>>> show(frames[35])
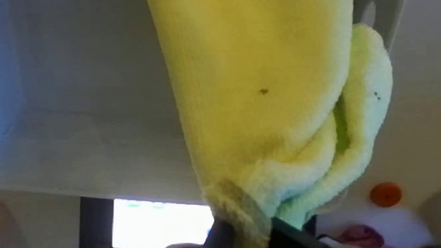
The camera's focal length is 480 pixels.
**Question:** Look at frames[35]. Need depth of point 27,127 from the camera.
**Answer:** Estimated at 56.2 centimetres.

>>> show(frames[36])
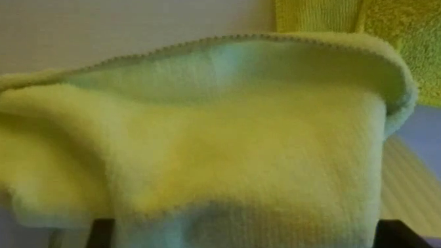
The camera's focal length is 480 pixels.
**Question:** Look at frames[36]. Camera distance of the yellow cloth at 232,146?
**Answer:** I'd say 18.5 centimetres.

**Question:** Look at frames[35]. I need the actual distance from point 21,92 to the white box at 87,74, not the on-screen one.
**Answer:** About 8.5 centimetres apart.

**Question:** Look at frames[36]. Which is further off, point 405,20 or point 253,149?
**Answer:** That's point 405,20.

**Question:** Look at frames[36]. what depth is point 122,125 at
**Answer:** Point 122,125 sits about 17.9 centimetres away.

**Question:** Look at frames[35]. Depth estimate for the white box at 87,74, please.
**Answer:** 57.6 centimetres, roughly.

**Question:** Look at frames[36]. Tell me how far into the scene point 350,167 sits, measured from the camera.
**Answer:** 18.0 centimetres.

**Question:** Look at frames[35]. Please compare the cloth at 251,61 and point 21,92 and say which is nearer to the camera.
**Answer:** The cloth at 251,61 is nearer.

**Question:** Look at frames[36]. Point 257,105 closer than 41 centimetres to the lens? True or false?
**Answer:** True

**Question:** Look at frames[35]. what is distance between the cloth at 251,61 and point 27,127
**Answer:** Somewhere around 45.3 centimetres.

